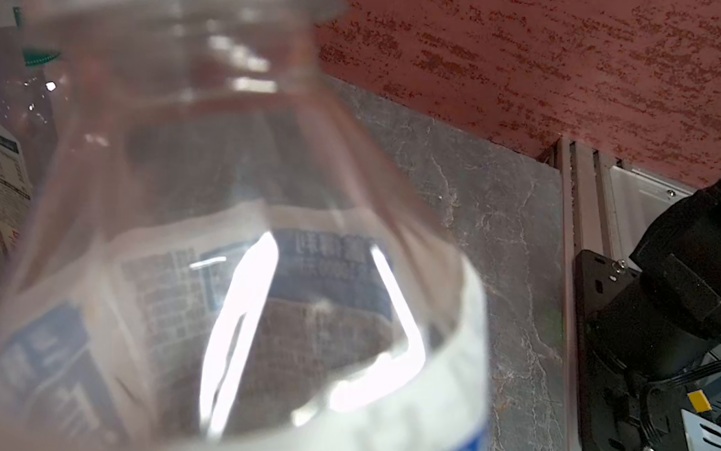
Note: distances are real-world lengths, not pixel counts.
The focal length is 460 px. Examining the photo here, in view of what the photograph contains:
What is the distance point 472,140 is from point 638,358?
297mm

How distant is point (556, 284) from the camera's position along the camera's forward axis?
45.4 cm

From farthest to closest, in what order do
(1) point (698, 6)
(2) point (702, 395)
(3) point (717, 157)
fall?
1. (3) point (717, 157)
2. (1) point (698, 6)
3. (2) point (702, 395)

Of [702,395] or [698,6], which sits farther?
[698,6]

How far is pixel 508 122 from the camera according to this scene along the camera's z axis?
665 millimetres

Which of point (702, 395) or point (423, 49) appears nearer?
point (702, 395)

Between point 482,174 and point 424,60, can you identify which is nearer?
point 482,174

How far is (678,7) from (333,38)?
1.272 feet

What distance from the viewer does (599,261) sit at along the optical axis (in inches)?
18.78

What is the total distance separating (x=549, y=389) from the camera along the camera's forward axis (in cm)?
37.0

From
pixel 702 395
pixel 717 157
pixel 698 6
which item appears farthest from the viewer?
pixel 717 157

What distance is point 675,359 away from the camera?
14.03 inches

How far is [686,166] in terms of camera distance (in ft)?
2.109

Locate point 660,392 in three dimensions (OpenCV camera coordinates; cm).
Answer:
(21.1, 11.4, 36.4)

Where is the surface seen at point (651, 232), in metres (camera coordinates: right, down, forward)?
(0.184, 0.006, 0.332)

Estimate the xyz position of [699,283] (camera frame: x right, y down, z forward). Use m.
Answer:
(0.193, 0.033, 0.300)

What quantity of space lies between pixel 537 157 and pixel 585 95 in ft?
0.306

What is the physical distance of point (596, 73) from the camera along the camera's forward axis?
1.988ft

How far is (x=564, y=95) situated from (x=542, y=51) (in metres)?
0.061

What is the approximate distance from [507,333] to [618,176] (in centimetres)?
33.2

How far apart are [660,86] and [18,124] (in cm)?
64.7

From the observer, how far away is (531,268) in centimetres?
46.0

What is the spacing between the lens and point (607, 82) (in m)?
0.608
